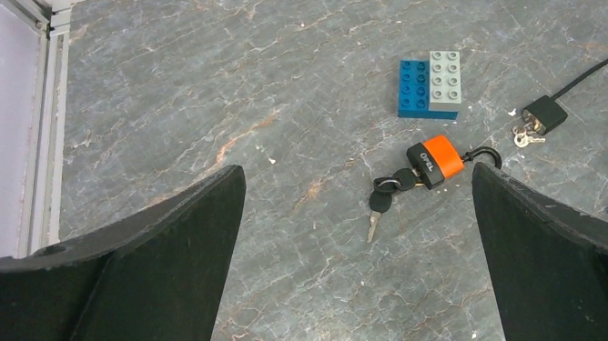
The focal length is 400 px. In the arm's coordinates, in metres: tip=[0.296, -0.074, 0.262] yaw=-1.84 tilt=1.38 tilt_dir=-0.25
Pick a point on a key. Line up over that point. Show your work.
Key: at (405, 176)
Spot straight below the gripper: (380, 269)
Error right in the image ≈ 0.027 m
Error up in the image ≈ 0.085 m
Image right, in the arm's axes = (cos(yaw), sin(yaw)) = (cos(-1.84), sin(-1.84)) = (-0.266, -0.964)
Image up, in the arm's axes = (-sin(yaw), cos(yaw)) = (0.964, -0.266)
Move = error right * image right + error up * image up = 0.027 * (-0.266, -0.964) + 0.085 * (0.964, -0.266) = (0.075, -0.049) m
Target = tip + move = (0.296, -0.074) + (0.075, -0.049) = (0.371, -0.123) m
Length of the move = sqrt(0.075^2 + (-0.049)^2) = 0.090 m
Lined up before moving (within 0.02 m)? 0.090 >= 0.02, so no
